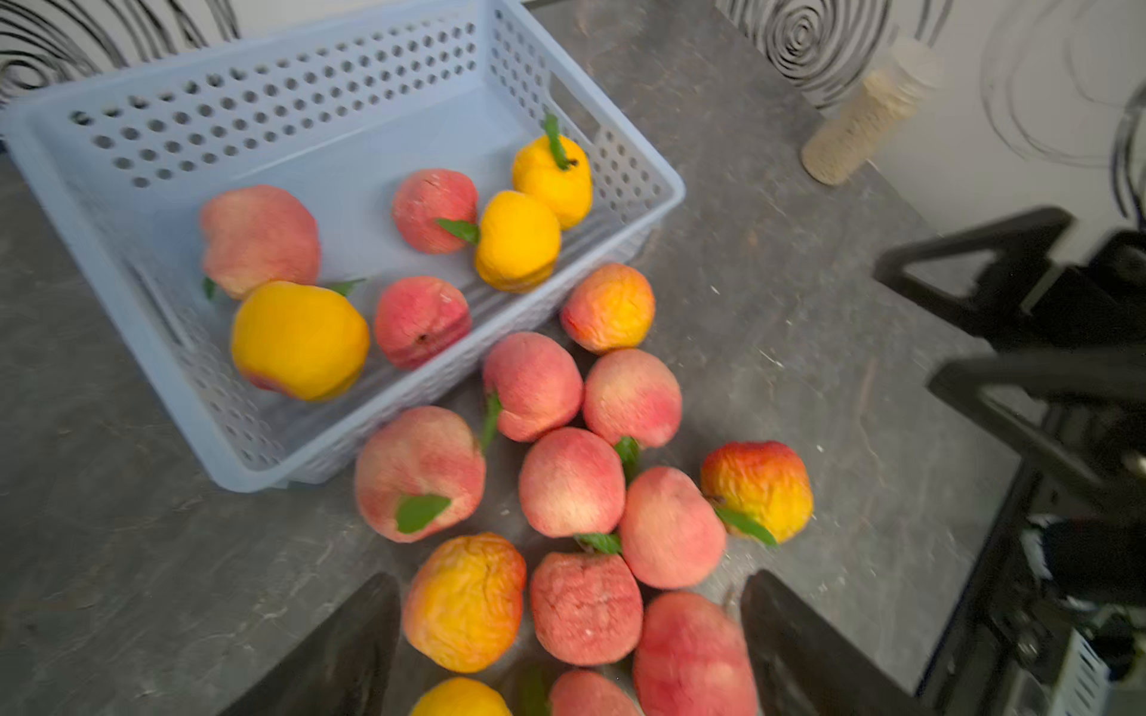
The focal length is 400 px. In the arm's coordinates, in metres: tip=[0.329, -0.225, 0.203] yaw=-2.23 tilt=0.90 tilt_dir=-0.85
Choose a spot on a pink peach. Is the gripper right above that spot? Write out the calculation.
Pink peach: pixel (424, 321)
Where the gripper would land: (509, 564)
Offset right in the image ~ -0.063 m
Offset up in the image ~ 0.135 m
Image right, in the arm's axes = (cos(yaw), sin(yaw)) = (cos(-2.23), sin(-2.23)) = (-0.612, -0.790)
Image up, in the arm's axes = (-sin(yaw), cos(yaw)) = (0.790, -0.612)
Move = offset right * image right + offset up * image up = -0.063 * (-0.612, -0.790) + 0.135 * (0.790, -0.612) = (0.145, -0.033) m
New position = tip + move = (0.329, -0.225) + (0.145, -0.033) = (0.474, -0.258) m
Distance to move = sqrt(0.145**2 + (-0.033)**2) = 0.149 m
Lined up (within 0.02 m)? 0.149 >= 0.02, so no
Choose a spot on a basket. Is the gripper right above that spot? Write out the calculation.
Basket: pixel (391, 90)
Where the gripper would land: (509, 564)
Offset right in the image ~ -0.121 m
Offset up in the image ~ 0.358 m
Image right, in the arm's axes = (cos(yaw), sin(yaw)) = (cos(-2.23), sin(-2.23)) = (-0.612, -0.790)
Image up, in the arm's axes = (-sin(yaw), cos(yaw)) = (0.790, -0.612)
Move = offset right * image right + offset up * image up = -0.121 * (-0.612, -0.790) + 0.358 * (0.790, -0.612) = (0.357, -0.124) m
New position = tip + move = (0.329, -0.225) + (0.357, -0.124) = (0.686, -0.349) m
Distance to move = sqrt(0.357**2 + (-0.124)**2) = 0.378 m
Lined up (within 0.02 m)? 0.378 >= 0.02, so no
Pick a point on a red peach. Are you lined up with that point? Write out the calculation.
Red peach: pixel (260, 230)
Where the gripper would land: (509, 564)
Offset right in the image ~ -0.164 m
Offset up in the image ~ 0.179 m
Image right, in the arm's axes = (cos(yaw), sin(yaw)) = (cos(-2.23), sin(-2.23)) = (-0.612, -0.790)
Image up, in the arm's axes = (-sin(yaw), cos(yaw)) = (0.790, -0.612)
Move = offset right * image right + offset up * image up = -0.164 * (-0.612, -0.790) + 0.179 * (0.790, -0.612) = (0.242, 0.020) m
New position = tip + move = (0.329, -0.225) + (0.242, 0.020) = (0.571, -0.205) m
Distance to move = sqrt(0.242**2 + 0.020**2) = 0.243 m
Lined up (within 0.02 m)? 0.243 >= 0.02, so no
